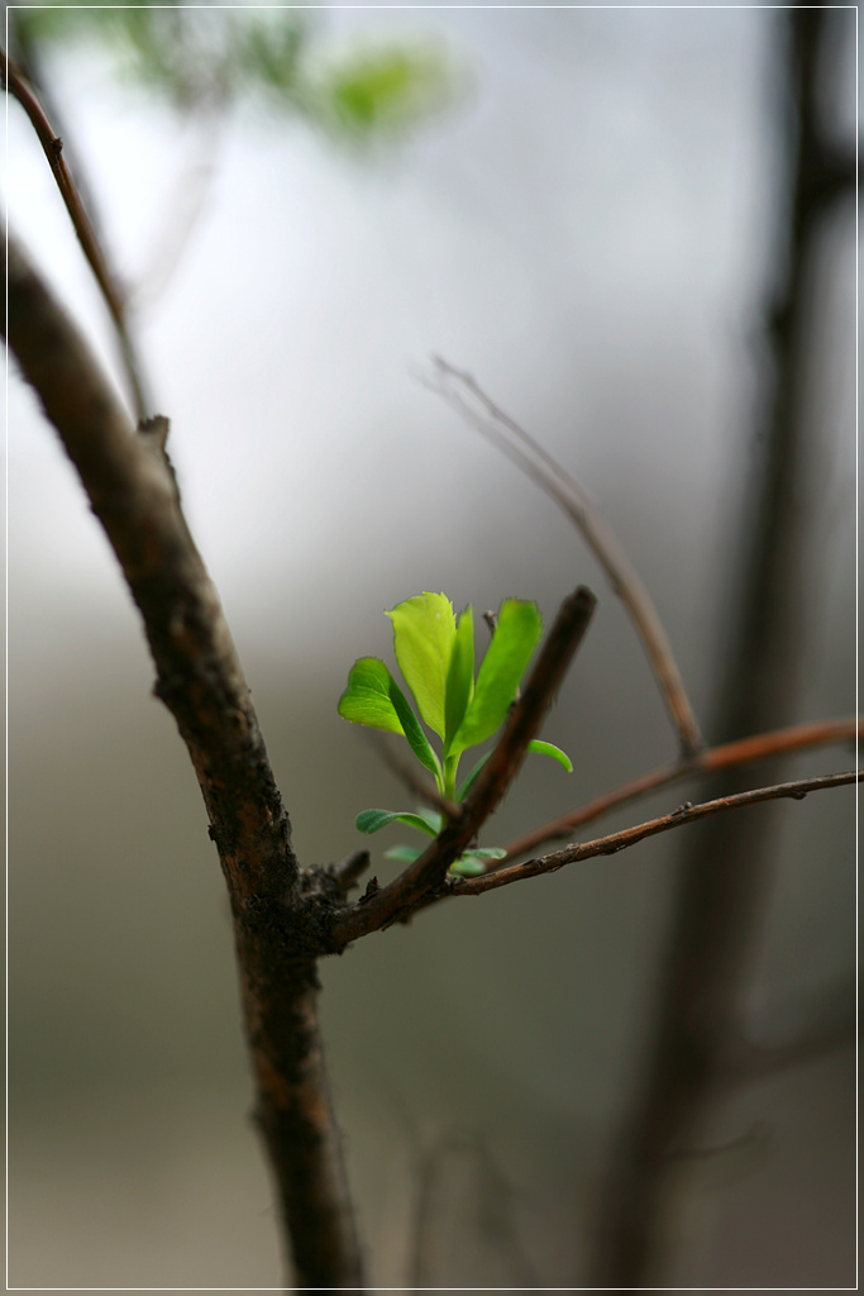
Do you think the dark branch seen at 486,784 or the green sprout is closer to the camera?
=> dark branch
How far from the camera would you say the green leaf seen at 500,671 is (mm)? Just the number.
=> 105
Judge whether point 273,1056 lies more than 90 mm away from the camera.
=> Yes.
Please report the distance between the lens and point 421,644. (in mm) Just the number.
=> 110
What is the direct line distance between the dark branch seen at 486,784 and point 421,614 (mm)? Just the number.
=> 26
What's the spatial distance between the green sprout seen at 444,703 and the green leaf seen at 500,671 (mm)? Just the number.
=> 10
